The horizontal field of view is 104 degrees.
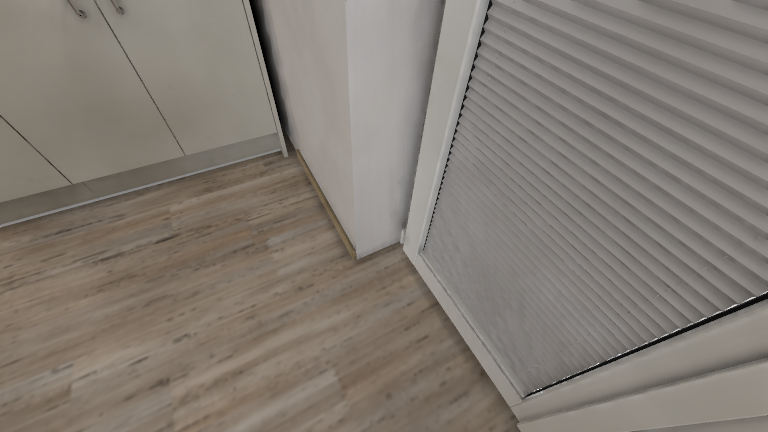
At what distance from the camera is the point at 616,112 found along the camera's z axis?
38.1 cm

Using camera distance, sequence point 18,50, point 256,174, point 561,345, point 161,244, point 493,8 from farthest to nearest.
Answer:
point 256,174 > point 161,244 > point 18,50 > point 561,345 > point 493,8

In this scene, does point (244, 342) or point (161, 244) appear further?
point (161, 244)

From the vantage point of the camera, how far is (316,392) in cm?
89.0

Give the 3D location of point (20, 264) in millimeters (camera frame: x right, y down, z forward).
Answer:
(-1326, 177, 1102)

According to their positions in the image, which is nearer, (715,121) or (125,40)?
(715,121)

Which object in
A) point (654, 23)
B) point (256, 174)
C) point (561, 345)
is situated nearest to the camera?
point (654, 23)

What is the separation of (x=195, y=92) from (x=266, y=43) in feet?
1.204

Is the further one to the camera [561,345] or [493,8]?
[561,345]

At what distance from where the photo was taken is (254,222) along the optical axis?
1271mm

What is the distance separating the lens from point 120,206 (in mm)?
1292

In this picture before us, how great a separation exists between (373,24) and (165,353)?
3.575 ft

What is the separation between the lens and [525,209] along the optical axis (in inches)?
22.39

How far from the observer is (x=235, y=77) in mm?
1169

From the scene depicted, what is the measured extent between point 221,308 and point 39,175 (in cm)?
82.4

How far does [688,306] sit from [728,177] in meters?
0.177

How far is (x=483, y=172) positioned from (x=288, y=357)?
800mm

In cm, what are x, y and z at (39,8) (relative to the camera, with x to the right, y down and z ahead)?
(-93.2, -56.2, 81.8)

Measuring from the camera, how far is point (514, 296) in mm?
692

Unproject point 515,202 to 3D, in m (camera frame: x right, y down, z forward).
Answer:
(0.253, -0.026, 0.583)

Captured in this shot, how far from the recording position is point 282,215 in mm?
1301

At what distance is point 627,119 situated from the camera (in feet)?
1.222

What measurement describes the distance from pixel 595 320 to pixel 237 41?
52.42 inches
